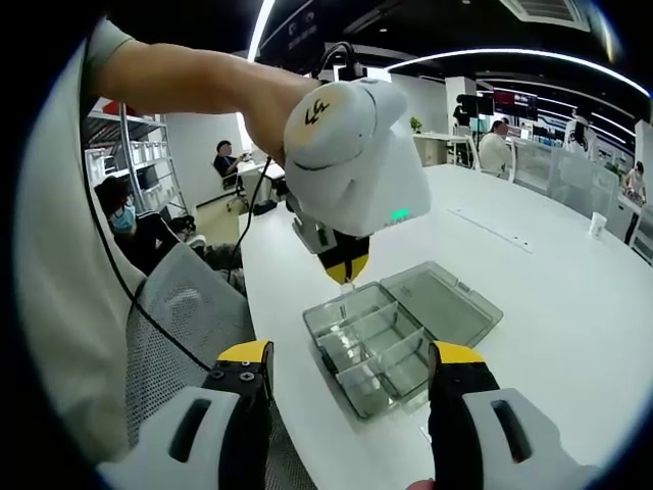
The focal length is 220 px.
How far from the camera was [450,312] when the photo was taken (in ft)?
0.902

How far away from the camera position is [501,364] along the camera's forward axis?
19.4 centimetres

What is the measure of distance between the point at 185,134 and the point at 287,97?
476.0 centimetres

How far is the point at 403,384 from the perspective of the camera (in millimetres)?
211

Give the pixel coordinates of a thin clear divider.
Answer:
[345,291]

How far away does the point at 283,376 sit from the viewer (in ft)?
0.781

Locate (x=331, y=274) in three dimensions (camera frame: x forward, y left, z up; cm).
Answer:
(21.4, 1.2, -2.6)

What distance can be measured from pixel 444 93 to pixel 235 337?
22.560ft

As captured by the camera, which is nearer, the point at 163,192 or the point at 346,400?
the point at 346,400

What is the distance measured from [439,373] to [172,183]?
13.662ft

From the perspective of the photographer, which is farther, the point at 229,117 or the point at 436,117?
the point at 436,117

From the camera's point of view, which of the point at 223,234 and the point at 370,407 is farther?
the point at 223,234

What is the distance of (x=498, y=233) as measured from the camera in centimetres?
45.0

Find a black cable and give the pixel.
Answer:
(147, 316)

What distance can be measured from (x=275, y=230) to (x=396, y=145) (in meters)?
0.568

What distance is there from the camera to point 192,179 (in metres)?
3.479

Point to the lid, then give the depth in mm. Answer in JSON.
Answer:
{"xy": [445, 299], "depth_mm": 296}

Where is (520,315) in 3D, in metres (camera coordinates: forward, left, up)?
(0.245, -0.286, -0.109)

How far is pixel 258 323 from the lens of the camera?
0.319 meters

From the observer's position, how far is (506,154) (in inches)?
60.92
